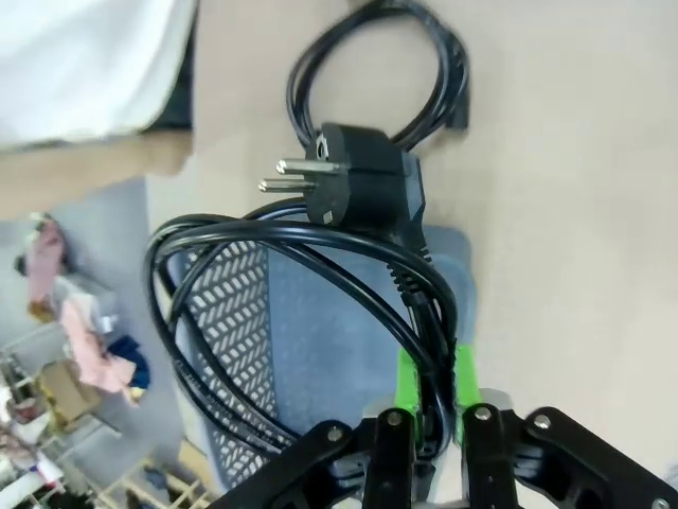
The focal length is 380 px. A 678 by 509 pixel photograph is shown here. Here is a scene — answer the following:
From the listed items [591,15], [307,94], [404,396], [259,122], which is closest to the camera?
[404,396]

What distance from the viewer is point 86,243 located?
2069 mm

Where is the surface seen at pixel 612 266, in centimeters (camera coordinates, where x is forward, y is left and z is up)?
(27.1, -23.4, -0.5)

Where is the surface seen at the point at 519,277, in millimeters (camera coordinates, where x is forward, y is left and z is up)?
(308, -156, -15)

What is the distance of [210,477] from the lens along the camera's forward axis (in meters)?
2.33

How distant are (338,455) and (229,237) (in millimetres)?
81

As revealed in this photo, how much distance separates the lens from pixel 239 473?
0.38 metres

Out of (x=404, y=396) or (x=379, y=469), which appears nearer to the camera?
(x=379, y=469)

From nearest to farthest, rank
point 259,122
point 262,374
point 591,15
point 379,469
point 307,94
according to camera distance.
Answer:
point 379,469 < point 591,15 < point 307,94 < point 259,122 < point 262,374

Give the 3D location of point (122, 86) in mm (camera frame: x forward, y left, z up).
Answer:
(350, 242, 194)

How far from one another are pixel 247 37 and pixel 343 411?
41.8 cm

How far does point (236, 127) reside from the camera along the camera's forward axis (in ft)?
1.22

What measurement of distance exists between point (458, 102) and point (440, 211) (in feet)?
0.31

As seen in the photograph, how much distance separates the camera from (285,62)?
33.1cm

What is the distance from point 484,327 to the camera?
1.087ft

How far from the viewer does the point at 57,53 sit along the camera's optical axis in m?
0.27

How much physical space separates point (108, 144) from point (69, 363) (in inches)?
117.93

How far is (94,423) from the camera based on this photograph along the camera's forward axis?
9.449ft

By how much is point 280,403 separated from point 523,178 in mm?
368

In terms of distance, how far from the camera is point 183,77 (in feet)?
1.36

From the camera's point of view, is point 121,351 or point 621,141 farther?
point 121,351

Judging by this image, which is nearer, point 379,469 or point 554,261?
point 379,469

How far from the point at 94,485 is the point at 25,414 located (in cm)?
212.6
